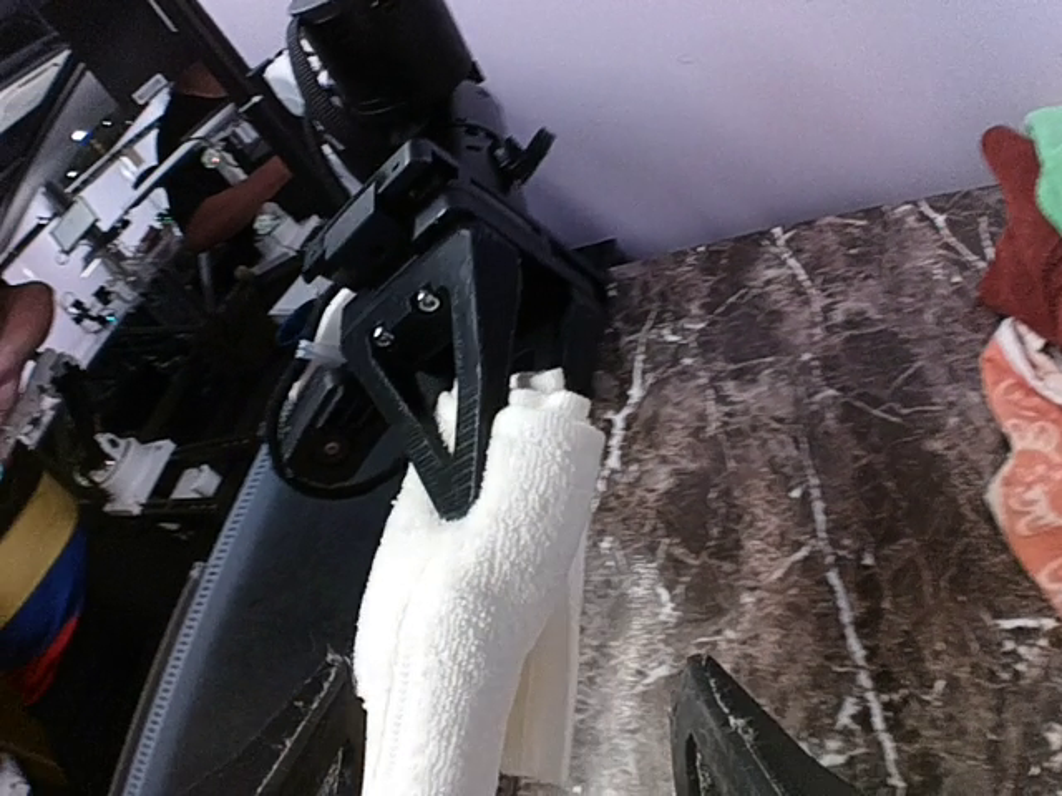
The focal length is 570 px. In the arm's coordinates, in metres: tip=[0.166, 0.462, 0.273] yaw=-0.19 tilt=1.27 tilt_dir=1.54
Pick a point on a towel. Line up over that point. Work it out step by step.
Towel: at (470, 592)
Going straight down, the gripper lands at: (733, 780)
Error right in the picture ≈ -0.014 m
Error up in the picture ≈ 0.026 m
Picture right, in the arm's axes = (cos(yaw), sin(yaw)) = (cos(-0.19), sin(-0.19)) = (0.982, -0.189)
Picture up, in the arm's axes = (-sin(yaw), cos(yaw)) = (0.189, 0.982)
Move = error right × picture right + error up × picture up = -0.014 × (0.982, -0.189) + 0.026 × (0.189, 0.982) = (-0.009, 0.028) m
New position = tip + move = (0.166, 0.462) + (-0.009, 0.028) = (0.157, 0.490) m
Length of the move = √((-0.009)² + 0.028²) = 0.029 m
Already lined up (within 0.02 m)? 0.029 ≥ 0.02, so no
